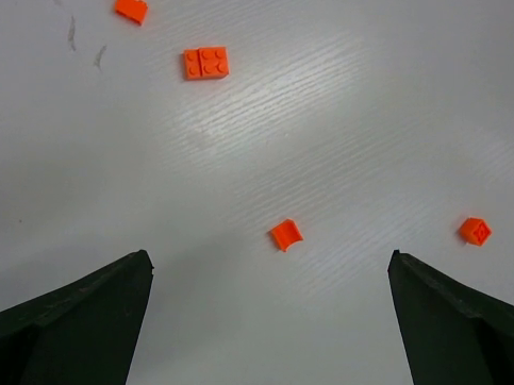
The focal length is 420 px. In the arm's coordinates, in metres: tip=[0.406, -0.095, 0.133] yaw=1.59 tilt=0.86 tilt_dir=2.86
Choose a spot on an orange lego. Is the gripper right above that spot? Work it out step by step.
Orange lego: at (130, 7)
Going straight down, the gripper lands at: (213, 229)
Gap right in the picture ≈ -0.046 m
Gap up in the picture ≈ 0.127 m
Picture right, in the arm's axes = (cos(yaw), sin(yaw)) = (cos(1.59), sin(1.59)) = (-0.019, 1.000)
Picture up, in the arm's axes = (-sin(yaw), cos(yaw)) = (-1.000, -0.019)
Move = gap right · picture right + gap up · picture up = -0.046 · (-0.019, 1.000) + 0.127 · (-1.000, -0.019) = (-0.126, -0.048) m
New position = tip + move = (0.406, -0.095) + (-0.126, -0.048) = (0.280, -0.143) m
Length of the move = √((-0.126)² + (-0.048)²) = 0.135 m
Lined up (within 0.02 m)? 0.135 ≥ 0.02, so no
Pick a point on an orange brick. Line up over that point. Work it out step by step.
Orange brick: at (476, 231)
Going straight down, the gripper lands at: (213, 229)
Gap right in the picture ≈ 0.206 m
Gap up in the picture ≈ -0.011 m
Picture right, in the arm's axes = (cos(yaw), sin(yaw)) = (cos(1.59), sin(1.59)) = (-0.019, 1.000)
Picture up, in the arm's axes = (-sin(yaw), cos(yaw)) = (-1.000, -0.019)
Move = gap right · picture right + gap up · picture up = 0.206 · (-0.019, 1.000) + (-0.011) · (-1.000, -0.019) = (0.007, 0.206) m
New position = tip + move = (0.406, -0.095) + (0.007, 0.206) = (0.413, 0.111) m
Length of the move = √(0.007² + 0.206²) = 0.206 m
Lined up to begin with (within 0.02 m)? 0.206 ≥ 0.02, so no
